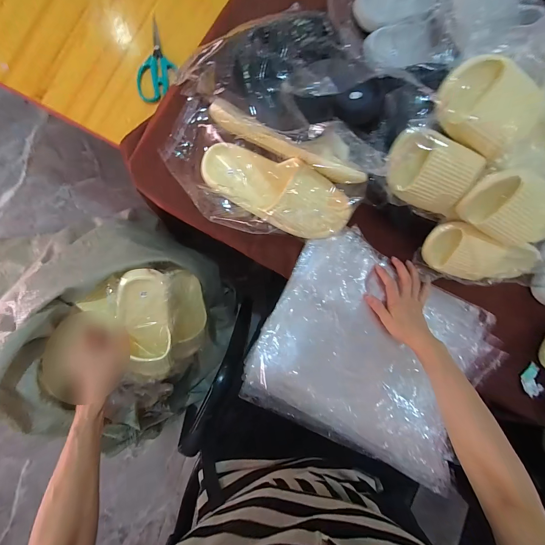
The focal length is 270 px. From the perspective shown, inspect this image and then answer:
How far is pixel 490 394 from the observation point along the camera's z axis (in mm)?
652

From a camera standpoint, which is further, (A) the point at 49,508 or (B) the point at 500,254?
(B) the point at 500,254

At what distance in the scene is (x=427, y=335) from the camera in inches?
18.89

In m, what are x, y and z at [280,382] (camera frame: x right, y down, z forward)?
(0.013, 0.186, 0.464)

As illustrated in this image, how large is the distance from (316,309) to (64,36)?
2.286 feet

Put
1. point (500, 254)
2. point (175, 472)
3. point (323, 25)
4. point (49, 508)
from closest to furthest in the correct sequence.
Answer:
point (49, 508)
point (323, 25)
point (500, 254)
point (175, 472)

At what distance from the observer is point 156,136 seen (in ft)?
1.527

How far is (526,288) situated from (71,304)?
907 mm

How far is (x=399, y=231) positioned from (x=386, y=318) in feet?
0.561

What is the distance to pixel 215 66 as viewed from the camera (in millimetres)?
378

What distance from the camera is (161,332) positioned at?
19.78 inches

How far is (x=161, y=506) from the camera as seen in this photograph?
1022 millimetres

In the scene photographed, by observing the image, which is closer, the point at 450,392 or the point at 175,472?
the point at 450,392

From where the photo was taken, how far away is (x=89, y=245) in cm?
49.8

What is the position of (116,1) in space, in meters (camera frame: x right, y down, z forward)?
(-0.301, -0.520, 0.527)

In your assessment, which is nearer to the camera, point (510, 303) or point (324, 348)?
point (324, 348)

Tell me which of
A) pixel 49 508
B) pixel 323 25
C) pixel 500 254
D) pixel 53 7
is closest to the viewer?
pixel 49 508

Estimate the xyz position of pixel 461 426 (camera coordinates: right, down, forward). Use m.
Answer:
(0.271, 0.221, 0.393)

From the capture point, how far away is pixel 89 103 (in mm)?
511

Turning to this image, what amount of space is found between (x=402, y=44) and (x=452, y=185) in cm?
32.7

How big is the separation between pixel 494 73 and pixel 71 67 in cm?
70.0

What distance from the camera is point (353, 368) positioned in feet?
1.645

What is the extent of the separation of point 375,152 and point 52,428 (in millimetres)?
716
